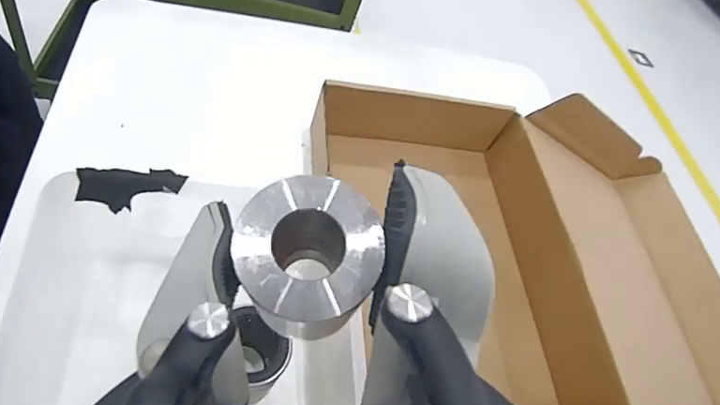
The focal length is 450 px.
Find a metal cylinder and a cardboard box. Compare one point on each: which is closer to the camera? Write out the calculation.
Metal cylinder: pixel (288, 224), depth ≈ 11.8 cm
Cardboard box: pixel (617, 335), depth ≈ 34.7 cm
Comparison: 11.8 < 34.7
Answer: metal cylinder
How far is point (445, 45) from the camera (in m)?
1.65
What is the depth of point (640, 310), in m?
0.40
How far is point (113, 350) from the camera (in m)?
0.32
